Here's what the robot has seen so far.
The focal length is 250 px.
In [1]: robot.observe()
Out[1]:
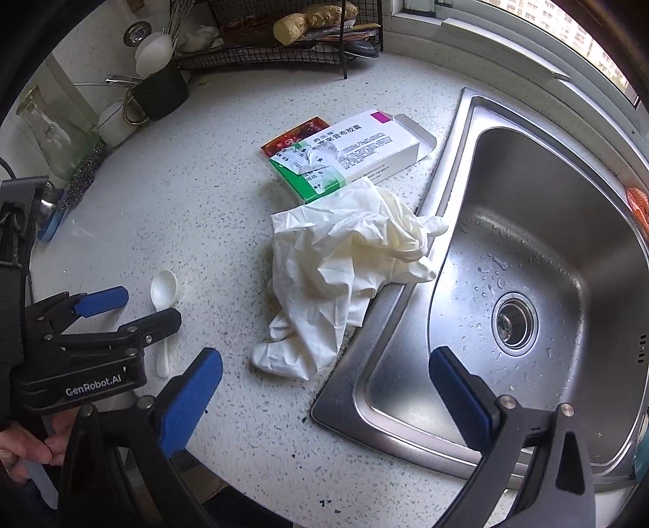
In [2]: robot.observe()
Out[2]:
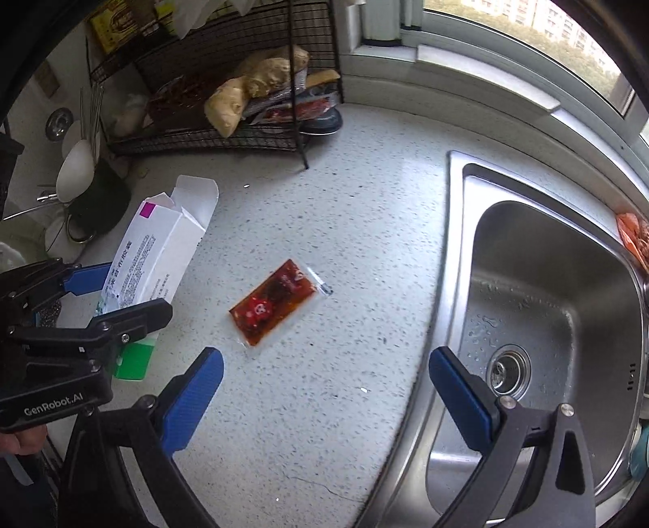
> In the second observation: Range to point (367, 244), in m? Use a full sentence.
The distance from the camera to point (367, 244) is 0.199 m.
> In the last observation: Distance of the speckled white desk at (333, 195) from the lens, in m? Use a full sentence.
The distance from the camera to the speckled white desk at (333, 195) is 0.220 m.
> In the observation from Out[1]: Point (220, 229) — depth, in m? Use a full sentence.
Measured from the camera, point (220, 229) is 0.187 m away.
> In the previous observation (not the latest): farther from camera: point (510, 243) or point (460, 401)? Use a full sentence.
Out of point (510, 243) and point (460, 401), the one further from the camera is point (510, 243).
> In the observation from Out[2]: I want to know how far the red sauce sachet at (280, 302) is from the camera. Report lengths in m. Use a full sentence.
Along the camera's viewing axis, the red sauce sachet at (280, 302) is 0.186 m out.
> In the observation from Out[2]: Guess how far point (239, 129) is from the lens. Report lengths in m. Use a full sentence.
Looking through the camera, point (239, 129) is about 0.218 m away.
